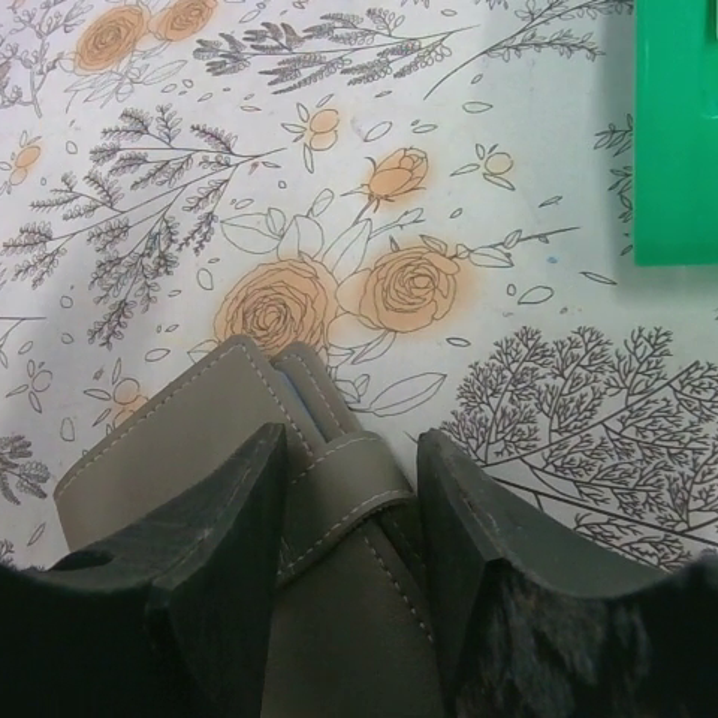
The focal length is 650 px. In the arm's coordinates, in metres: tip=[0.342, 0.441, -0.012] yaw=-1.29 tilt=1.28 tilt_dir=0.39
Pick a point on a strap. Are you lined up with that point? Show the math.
Strap: at (352, 485)
Going straight down, the gripper lands at: (352, 446)
Gap right in the image ≈ 0.003 m
Gap up in the image ≈ -0.010 m
Image right, in the arm's axes = (cos(yaw), sin(yaw)) = (cos(-1.29), sin(-1.29)) = (0.277, -0.961)
Image up, in the arm's axes = (-sin(yaw), cos(yaw)) = (0.961, 0.277)
Move = gap right × image right + gap up × image up = 0.003 × (0.277, -0.961) + (-0.010) × (0.961, 0.277) = (-0.009, -0.006) m
New position = tip + move = (0.342, 0.441) + (-0.009, -0.006) = (0.333, 0.435) m
Distance to move = √((-0.009)² + (-0.006)²) = 0.011 m
Lined up (within 0.02 m)? 0.011 < 0.02, so yes
